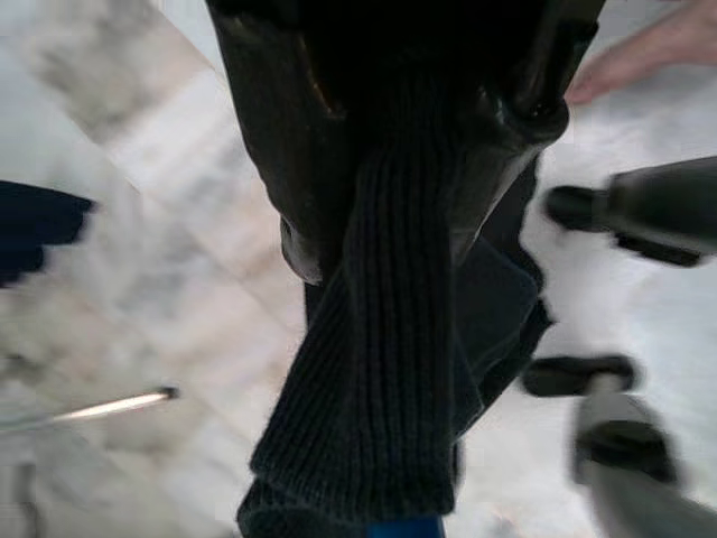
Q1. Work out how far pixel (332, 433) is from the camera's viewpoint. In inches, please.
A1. 2.4 in

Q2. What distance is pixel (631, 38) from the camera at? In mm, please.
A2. 562 mm

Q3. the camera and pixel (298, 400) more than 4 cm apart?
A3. yes

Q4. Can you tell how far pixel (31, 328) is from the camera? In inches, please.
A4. 41.6 in

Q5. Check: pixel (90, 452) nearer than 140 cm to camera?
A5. yes

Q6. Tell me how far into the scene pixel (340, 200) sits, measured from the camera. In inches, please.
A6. 2.6 in

